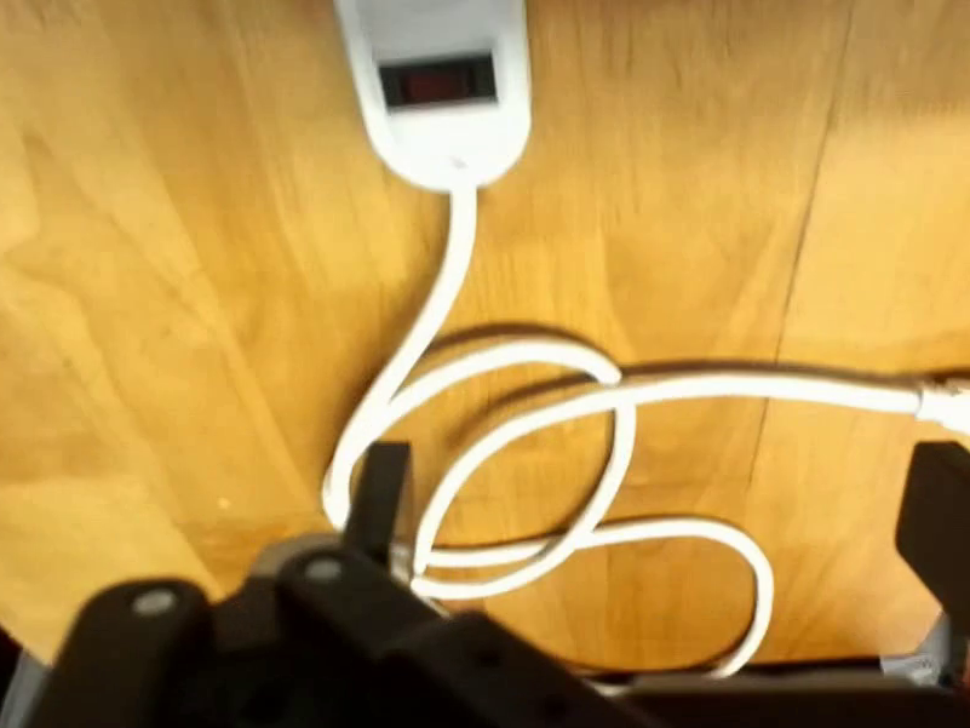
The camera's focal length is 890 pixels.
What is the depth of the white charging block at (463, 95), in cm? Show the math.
Actual size: about 5.0 cm
Edges: (357, 95), (529, 95)
Size in the image = 529 - 357 = 172 px
Distance from the camera = focal length * actual size / size in the image = 890 * 5.0 / 172 = 25.9 cm
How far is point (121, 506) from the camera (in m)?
0.457
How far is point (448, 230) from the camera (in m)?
0.332
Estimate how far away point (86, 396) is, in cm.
39.2
